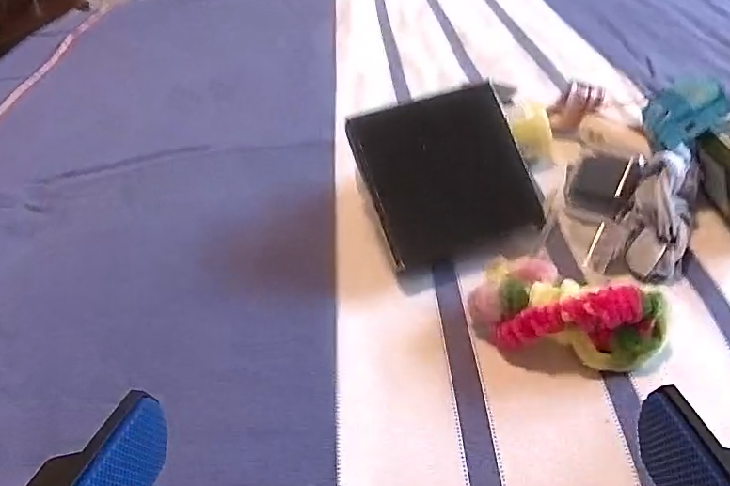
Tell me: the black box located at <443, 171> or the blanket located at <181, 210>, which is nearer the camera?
black box

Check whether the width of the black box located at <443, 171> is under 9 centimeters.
yep

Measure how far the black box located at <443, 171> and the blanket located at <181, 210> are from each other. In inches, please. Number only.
6.4

